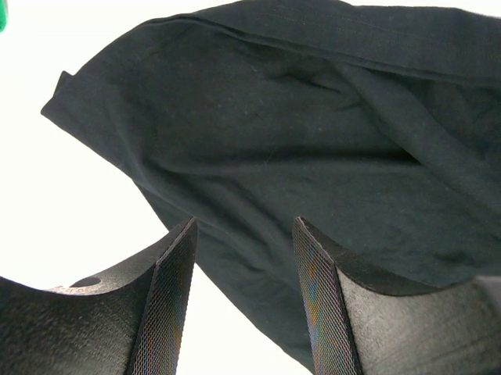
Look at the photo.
Q: Straight-line distance, gripper fingertips to the black cloth at (251, 115)? (in inches) Digits only.
A: 4.6
